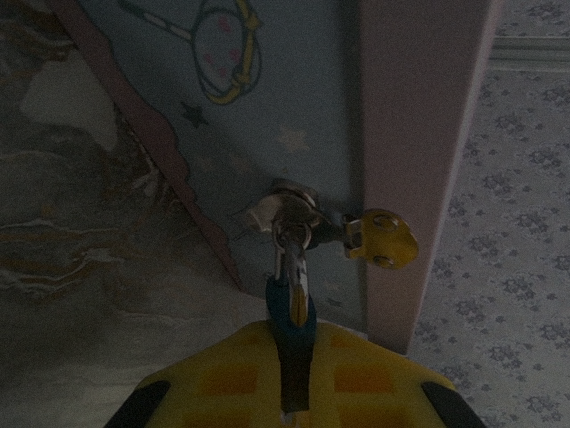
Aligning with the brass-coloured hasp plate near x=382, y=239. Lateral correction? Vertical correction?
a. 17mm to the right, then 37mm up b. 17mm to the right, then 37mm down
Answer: a
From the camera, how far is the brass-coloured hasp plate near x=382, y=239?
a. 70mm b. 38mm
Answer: a
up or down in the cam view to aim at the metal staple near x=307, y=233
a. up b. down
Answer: a
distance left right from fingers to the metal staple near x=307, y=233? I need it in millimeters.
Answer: 3mm to the right
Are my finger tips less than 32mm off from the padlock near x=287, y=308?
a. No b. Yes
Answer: b
